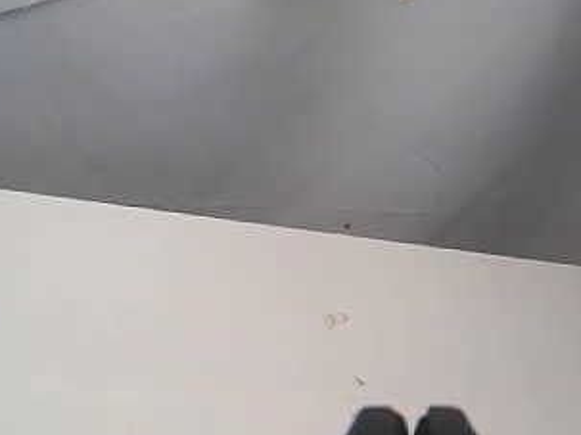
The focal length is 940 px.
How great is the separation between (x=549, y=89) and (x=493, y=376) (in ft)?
1.584

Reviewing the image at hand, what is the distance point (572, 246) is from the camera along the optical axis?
40.39 inches

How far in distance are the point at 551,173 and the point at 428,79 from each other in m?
0.170

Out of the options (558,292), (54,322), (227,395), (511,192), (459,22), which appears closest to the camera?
(227,395)

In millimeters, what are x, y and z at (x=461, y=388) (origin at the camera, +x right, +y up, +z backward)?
(98, -98, -534)

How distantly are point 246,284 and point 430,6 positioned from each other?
426 mm

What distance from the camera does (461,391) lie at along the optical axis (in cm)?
53.0

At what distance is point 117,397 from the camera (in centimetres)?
49.0

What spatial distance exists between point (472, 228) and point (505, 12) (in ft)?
0.767

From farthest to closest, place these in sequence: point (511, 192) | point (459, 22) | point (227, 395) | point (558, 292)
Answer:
point (511, 192) → point (459, 22) → point (558, 292) → point (227, 395)

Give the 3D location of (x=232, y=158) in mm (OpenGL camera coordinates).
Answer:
(-58, 61, -989)

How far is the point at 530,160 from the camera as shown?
98.4 centimetres

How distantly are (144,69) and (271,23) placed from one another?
5.17 inches

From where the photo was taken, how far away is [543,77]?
94.8 centimetres

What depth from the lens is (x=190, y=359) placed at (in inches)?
20.92

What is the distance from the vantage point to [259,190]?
100.4 cm

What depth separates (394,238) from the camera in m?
1.025

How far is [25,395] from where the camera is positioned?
48.4 cm

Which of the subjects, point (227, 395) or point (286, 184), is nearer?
point (227, 395)

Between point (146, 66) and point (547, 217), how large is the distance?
1.466 ft

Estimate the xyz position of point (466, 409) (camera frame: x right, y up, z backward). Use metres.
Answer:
(0.098, -0.107, -0.516)

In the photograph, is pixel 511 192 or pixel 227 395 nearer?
pixel 227 395
